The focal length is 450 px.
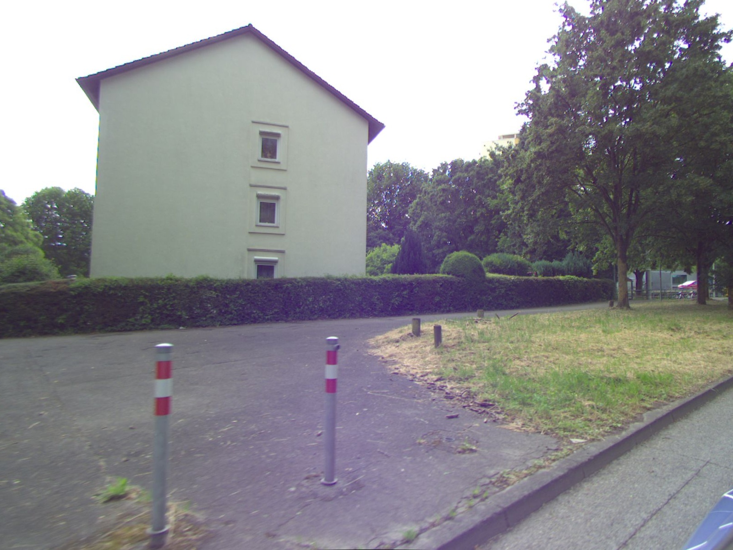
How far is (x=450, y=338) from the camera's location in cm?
861

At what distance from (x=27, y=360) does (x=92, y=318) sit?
18.5ft

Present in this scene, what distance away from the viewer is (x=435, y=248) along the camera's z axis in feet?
144

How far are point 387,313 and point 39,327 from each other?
1109 centimetres

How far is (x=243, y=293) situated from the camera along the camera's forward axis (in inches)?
602

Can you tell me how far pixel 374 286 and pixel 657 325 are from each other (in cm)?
968

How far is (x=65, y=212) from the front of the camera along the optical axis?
61917 mm

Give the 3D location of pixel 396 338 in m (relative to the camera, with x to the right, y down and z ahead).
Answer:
(0.63, 1.26, 9.40)

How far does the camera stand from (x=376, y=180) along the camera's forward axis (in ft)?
207

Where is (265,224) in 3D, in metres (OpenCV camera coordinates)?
(-4.27, -2.04, 19.21)

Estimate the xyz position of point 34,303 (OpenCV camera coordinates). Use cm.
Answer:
(-907, 75, 1259)

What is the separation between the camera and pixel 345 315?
1685 cm

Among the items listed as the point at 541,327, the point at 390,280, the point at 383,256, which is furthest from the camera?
the point at 383,256

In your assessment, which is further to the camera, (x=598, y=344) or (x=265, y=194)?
(x=265, y=194)

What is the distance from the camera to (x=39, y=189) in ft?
204

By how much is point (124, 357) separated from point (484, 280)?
15.8 metres

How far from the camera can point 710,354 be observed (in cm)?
716

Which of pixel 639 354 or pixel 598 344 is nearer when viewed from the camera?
pixel 639 354

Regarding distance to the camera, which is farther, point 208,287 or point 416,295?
point 416,295

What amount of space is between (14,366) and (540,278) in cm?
2178

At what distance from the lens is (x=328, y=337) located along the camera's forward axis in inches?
412

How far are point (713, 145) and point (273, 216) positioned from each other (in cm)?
1620

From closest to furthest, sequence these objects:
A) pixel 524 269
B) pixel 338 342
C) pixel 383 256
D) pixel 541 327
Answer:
1. pixel 338 342
2. pixel 541 327
3. pixel 524 269
4. pixel 383 256
